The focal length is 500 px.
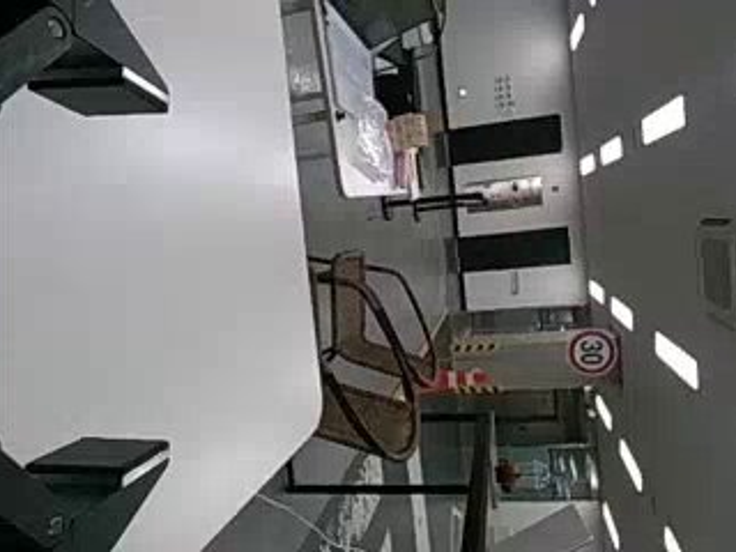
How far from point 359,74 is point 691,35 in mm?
4053

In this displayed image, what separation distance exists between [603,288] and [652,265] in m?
2.854

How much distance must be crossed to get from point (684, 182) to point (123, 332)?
507.1 centimetres

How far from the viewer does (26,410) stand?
11.03 inches

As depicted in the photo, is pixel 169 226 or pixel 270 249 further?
pixel 270 249

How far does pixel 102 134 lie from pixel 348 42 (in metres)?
1.069

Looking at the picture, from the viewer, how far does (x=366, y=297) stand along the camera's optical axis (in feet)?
5.635

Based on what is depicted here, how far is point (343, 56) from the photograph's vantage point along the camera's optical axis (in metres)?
1.226

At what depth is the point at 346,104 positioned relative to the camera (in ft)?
3.962

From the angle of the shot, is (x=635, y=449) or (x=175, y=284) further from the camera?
(x=635, y=449)

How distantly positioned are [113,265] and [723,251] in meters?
4.312

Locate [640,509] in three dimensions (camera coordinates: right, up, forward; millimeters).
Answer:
(3850, -3303, 6773)

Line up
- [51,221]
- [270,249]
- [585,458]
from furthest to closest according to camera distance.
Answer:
1. [585,458]
2. [270,249]
3. [51,221]

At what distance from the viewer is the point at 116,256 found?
0.352 meters

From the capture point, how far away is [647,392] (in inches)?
235.76

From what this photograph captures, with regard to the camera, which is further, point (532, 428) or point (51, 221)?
point (532, 428)

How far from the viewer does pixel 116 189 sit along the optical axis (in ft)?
1.170

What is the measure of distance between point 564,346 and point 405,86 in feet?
22.805

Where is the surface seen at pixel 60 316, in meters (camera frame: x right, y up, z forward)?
(-0.181, -0.024, 0.306)

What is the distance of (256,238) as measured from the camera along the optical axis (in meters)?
0.537

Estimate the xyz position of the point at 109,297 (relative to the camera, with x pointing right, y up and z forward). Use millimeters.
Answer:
(-171, -14, 343)

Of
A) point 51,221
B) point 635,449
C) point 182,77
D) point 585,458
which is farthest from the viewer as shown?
point 585,458

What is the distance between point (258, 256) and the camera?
53.7cm
